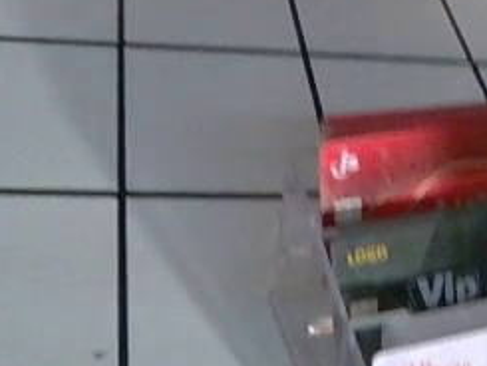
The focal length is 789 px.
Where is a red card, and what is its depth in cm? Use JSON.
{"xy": [420, 159], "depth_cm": 29.0}
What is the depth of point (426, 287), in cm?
27.9
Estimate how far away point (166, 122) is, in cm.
37.8
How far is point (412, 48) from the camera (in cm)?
45.2
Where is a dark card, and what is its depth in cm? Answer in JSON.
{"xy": [450, 259], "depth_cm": 28.2}
